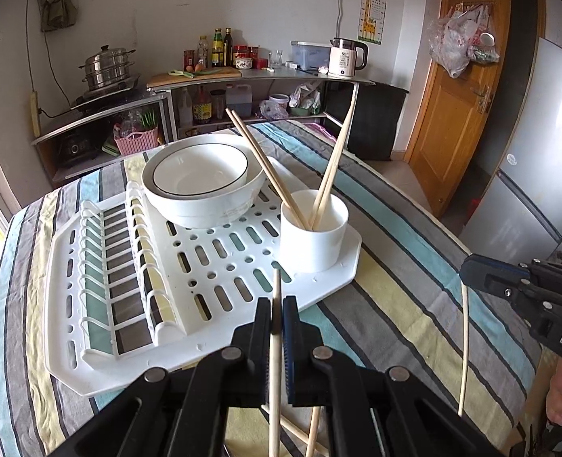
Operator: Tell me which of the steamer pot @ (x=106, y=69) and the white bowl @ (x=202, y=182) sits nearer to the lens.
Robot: The white bowl
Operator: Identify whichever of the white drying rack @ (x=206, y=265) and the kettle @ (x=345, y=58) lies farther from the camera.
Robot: The kettle
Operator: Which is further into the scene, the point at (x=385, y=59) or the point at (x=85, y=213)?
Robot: The point at (x=385, y=59)
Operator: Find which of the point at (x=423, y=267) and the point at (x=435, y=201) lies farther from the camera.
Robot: The point at (x=435, y=201)
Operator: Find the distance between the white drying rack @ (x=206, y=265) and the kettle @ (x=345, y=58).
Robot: About 130 cm
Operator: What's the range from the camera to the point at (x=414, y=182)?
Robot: About 180 cm
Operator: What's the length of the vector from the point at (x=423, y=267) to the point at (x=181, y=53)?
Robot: About 155 cm
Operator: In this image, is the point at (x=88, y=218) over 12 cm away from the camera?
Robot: Yes
